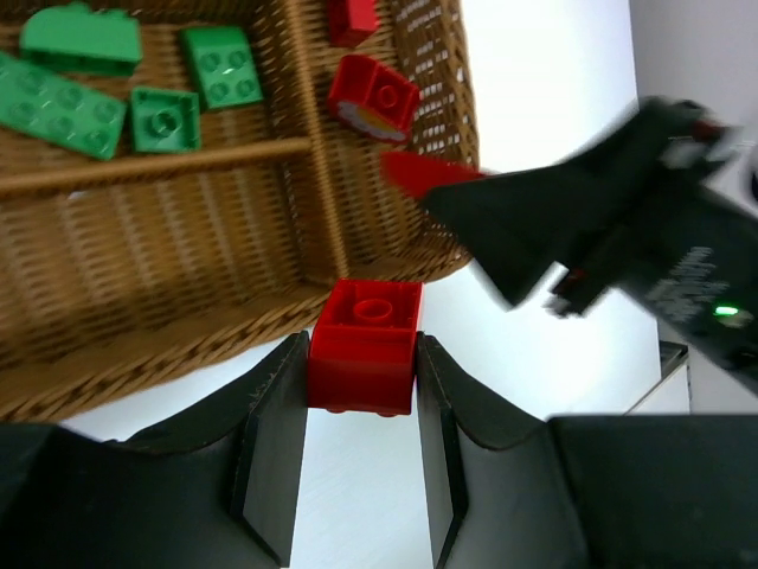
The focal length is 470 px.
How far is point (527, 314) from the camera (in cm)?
48.5
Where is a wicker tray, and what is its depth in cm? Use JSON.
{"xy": [151, 267], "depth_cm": 27.3}
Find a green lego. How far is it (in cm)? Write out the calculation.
Pixel: (49, 107)
Edges: (42, 137), (66, 79)
Size in the image = √((66 - 42)² + (137 - 79)²) = 63 px
True size ≈ 3.2 cm
Depth = focal length · true size / size in the image = 470 · 3.2 / 63 = 23.9 cm
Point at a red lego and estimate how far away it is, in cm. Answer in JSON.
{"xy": [364, 334], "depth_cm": 14.2}
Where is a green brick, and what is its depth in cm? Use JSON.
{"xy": [164, 115], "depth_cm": 25.2}
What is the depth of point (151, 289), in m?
0.273
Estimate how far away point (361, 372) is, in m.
0.137
